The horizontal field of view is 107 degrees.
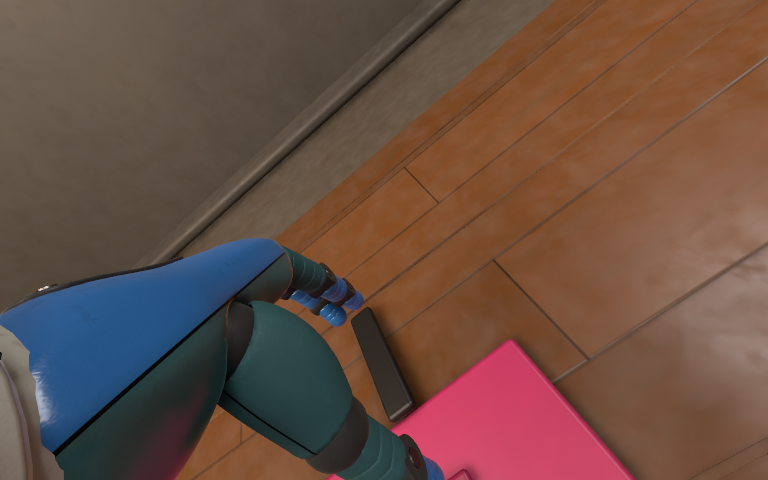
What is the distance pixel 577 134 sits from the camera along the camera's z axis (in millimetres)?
391

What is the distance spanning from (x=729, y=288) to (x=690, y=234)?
55mm

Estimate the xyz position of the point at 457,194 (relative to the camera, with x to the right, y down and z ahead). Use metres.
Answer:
(0.115, -0.071, 0.451)

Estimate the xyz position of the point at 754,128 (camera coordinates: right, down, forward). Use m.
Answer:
(0.365, -0.110, 0.285)

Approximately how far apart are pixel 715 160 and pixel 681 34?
0.23 metres

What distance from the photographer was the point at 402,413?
305 millimetres

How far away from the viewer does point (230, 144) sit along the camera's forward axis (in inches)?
46.32

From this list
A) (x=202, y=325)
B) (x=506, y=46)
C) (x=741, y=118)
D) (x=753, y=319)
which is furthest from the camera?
(x=506, y=46)

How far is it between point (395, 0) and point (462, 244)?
113.2 centimetres

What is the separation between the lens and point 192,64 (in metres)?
0.99

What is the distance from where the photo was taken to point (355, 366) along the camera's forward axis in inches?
15.22

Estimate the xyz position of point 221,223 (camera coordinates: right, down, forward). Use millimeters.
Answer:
(-620, -63, 1103)

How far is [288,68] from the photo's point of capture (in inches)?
42.93

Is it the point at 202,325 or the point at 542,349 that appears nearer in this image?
the point at 202,325

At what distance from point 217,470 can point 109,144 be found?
3.889 feet

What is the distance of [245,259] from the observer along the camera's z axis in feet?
0.32

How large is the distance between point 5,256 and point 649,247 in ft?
6.39

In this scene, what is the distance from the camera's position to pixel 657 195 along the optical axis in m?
0.30

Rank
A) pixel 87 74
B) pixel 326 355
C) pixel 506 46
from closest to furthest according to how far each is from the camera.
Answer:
pixel 326 355
pixel 506 46
pixel 87 74

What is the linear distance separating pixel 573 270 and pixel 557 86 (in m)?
0.32

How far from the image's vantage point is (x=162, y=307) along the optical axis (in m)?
0.06

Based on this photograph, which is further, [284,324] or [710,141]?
[710,141]

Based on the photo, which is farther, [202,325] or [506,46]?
[506,46]
